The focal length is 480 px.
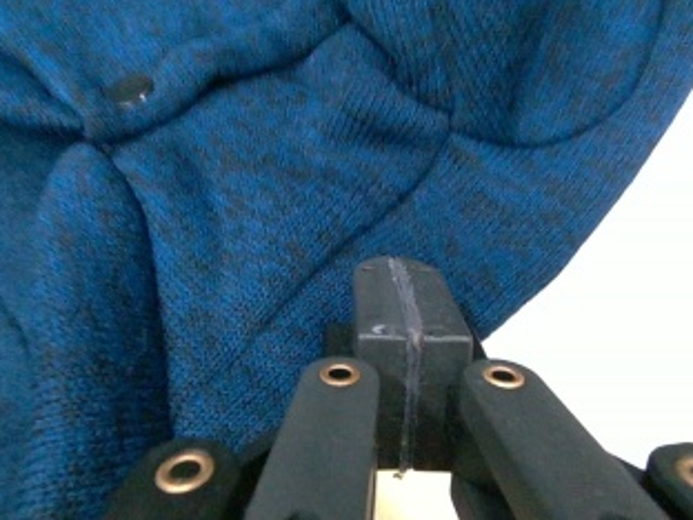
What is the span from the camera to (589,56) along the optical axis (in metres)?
0.141

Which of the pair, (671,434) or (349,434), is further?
(671,434)

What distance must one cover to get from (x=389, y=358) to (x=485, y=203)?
7.2 centimetres

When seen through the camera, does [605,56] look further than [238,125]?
No

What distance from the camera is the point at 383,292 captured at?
0.092 metres

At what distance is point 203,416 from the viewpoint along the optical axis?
10.2 centimetres

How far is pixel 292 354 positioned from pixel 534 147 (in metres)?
0.094

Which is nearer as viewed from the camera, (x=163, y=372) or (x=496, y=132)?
(x=163, y=372)

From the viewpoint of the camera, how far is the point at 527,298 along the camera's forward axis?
11.0 centimetres

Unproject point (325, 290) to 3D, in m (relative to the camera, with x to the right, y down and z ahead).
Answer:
(-0.005, 0.008, 0.124)

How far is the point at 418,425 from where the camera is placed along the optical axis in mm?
79

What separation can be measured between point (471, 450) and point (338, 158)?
0.107 metres

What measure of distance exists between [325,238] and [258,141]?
5.3cm

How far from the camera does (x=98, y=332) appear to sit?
0.108 m

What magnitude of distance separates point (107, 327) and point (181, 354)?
18mm

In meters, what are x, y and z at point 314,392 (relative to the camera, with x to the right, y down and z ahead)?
(-0.004, 0.018, 0.067)

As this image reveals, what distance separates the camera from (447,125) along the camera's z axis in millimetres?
158

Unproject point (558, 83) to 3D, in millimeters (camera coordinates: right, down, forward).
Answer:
(63, -53, 144)

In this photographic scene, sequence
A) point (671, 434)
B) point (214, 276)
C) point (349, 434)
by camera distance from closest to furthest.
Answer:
point (349, 434) < point (671, 434) < point (214, 276)

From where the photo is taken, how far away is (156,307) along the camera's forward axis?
127 mm

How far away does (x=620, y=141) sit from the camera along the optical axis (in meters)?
0.130

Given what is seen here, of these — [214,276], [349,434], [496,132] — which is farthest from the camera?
[496,132]

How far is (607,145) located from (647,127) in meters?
0.011
